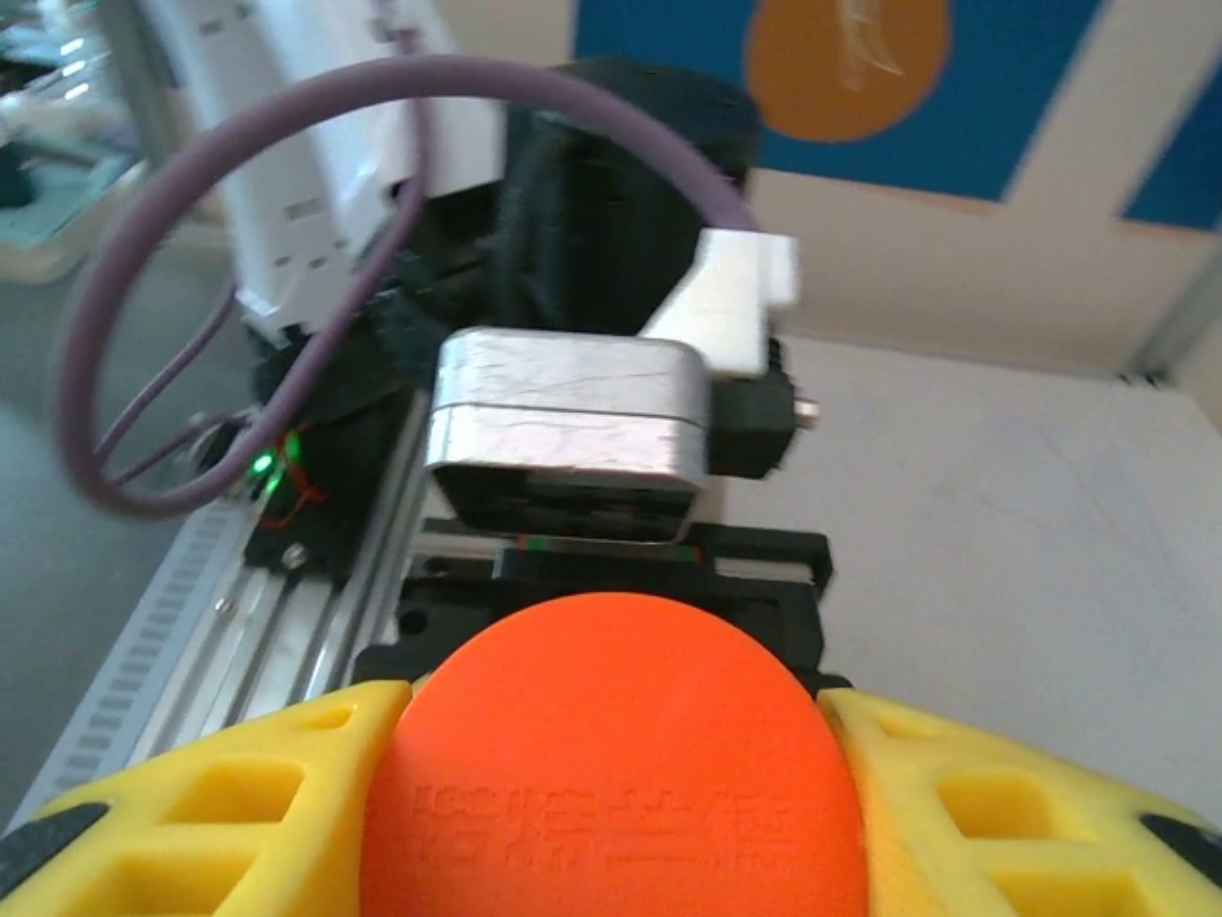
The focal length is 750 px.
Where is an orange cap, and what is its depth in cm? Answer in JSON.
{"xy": [613, 755], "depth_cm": 7.1}
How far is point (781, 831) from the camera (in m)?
0.061
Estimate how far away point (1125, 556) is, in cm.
58.2
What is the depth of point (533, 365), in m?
0.111
